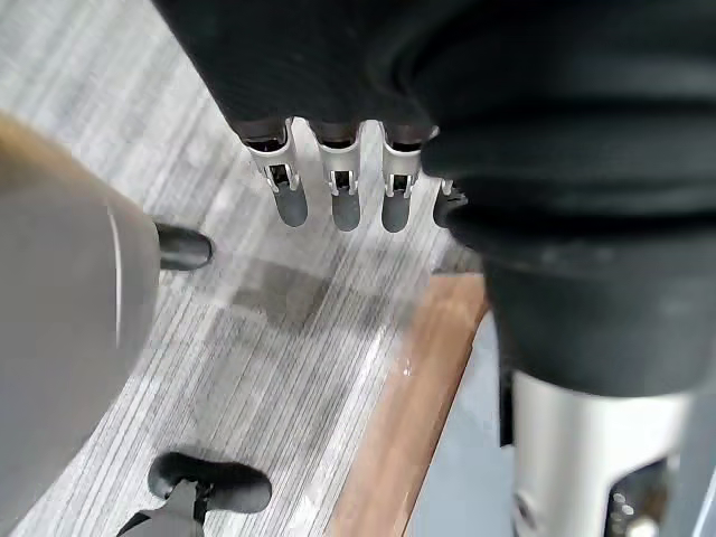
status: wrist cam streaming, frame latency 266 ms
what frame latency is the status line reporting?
The reported frame latency is 266 ms.
Say whether the surface at (247, 99) sits closer to the lens than the black ribbed cover at pixel (582, 168) does.
No
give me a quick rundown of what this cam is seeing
A robot hand with dark grey fingertips reaches in from the top, over a grey streaked surface that looks like wood grain. A black ribbed part and a white section fill much of the right side, with a brown wood-look strip beside a pale blue-grey area below. On the left there's a large blurry grey rounded shape, plus two dark rounded tips, one beside it and one near the bottom.
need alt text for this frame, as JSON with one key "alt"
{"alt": "Close view of a robot hand with dark fingertips above a grey streaked surface, next to a brown strip and a black ribbed part"}
For this image, is the surface at (225, 91) less than 6.3cm away from the camera?
No
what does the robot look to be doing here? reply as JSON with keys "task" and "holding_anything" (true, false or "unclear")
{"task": "unclear, the hand is hovering over a grey streaked surface with its fingers extended", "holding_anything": "unclear"}
